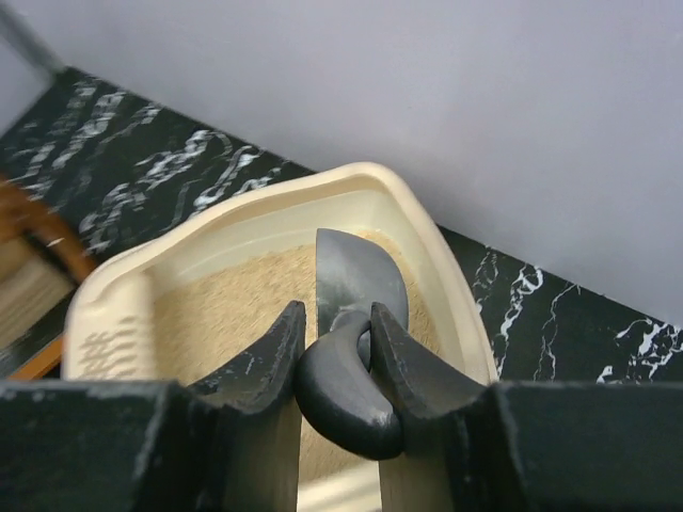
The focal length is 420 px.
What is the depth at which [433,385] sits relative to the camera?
78 mm

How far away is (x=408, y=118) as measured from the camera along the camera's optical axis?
0.357 m

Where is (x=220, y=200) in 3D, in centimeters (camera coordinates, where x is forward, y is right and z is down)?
(52.4, -15.7, -7.6)

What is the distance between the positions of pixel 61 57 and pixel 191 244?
447 mm

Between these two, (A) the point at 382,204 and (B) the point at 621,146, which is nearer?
(B) the point at 621,146

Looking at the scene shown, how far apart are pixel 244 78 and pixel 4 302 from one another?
33.3 cm

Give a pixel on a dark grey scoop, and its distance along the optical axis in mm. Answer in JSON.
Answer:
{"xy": [352, 272], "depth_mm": 174}

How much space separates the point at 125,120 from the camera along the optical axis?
58.4 centimetres

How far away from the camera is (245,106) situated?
0.474 meters

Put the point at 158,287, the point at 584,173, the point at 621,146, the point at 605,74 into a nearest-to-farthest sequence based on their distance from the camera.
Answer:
the point at 605,74 < the point at 621,146 < the point at 584,173 < the point at 158,287

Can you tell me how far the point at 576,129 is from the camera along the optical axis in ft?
0.925

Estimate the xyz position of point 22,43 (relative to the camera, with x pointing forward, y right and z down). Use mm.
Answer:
(593, -462, -311)

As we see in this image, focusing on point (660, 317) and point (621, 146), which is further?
point (660, 317)

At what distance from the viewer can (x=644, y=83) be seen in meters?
0.233

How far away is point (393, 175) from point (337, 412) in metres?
0.268

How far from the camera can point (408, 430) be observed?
6.2 cm

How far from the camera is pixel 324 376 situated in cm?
9.8

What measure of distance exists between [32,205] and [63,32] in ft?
0.804
